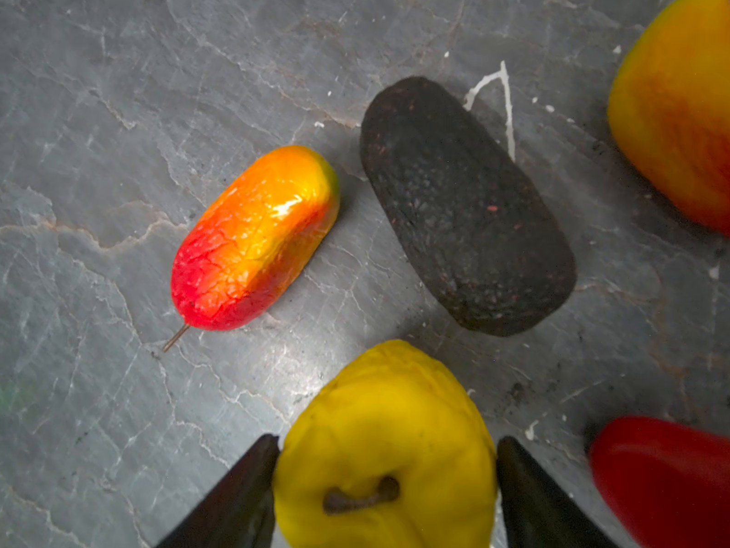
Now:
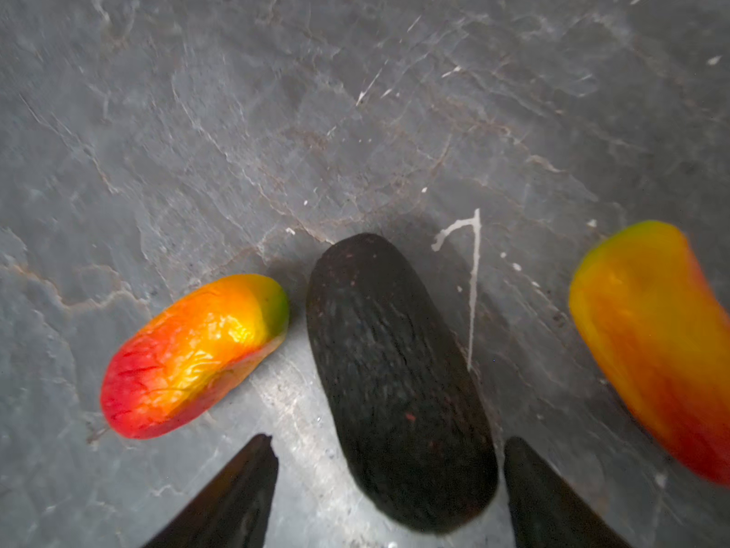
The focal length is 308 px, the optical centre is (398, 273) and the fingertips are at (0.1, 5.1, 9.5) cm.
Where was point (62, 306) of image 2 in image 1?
[101, 250]
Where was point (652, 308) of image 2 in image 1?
[703, 68]
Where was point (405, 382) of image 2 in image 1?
[481, 179]
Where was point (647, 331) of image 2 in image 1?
[699, 96]
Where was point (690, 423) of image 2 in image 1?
out of view
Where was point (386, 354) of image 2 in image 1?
[458, 161]
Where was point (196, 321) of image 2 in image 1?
[259, 189]
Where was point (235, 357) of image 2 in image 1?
[301, 220]
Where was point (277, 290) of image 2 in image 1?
[325, 161]
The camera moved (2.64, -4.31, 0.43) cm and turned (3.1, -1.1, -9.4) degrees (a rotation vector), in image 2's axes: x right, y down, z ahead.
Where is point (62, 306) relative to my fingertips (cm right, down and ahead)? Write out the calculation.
In image 1: (101, 250)
Lens distortion: small
Corrected for the turn = (101, 250) rotated by (-3.1, 1.1, 9.4) degrees = (120, 220)
Disparity in y = 220 - 306 = -86 px
Pixels from centre = 220 - 273 = -53 px
Depth = (focal length * move down - pixels from centre * move ahead) / disparity = (308 * (-4.31) - (-53) * 0.43) / (-86) = (-1327.48 - (-22.79)) / (-86) = -1304.69 / (-86) = 15.2 cm
Right of the camera = (x - centre x) * depth / focal length = (62 - 398) * 15.2 / 308 = -16.6 cm
Down from the camera = (y - centre y) * depth / focal length = (306 - 273) * 15.2 / 308 = 1.6 cm
From the fingertips = (right, down, depth) - fingertips = (-16.6, 1.6, 15.2) - (0.1, 5.1, 9.5) = (-16.7, -3.5, 5.7) cm
Between the fingers? no
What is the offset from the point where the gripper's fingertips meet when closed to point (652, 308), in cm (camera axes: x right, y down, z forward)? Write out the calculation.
In image 1: (703, 68)
Lens distortion: small, but non-square pixels can throw off triangulation
Depth by eye ~ 8.4 cm
Right of the camera = (x - centre x) * depth / focal length = (652 - 398) * 8.4 / 308 = 6.9 cm
Down from the camera = (y - centre y) * depth / focal length = (308 - 273) * 8.4 / 308 = 1.0 cm
From the fingertips = (right, down, depth) - fingertips = (6.9, 1.0, 8.4) - (0.1, 5.1, 9.5) = (6.8, -4.1, -1.1) cm
Between the fingers? no
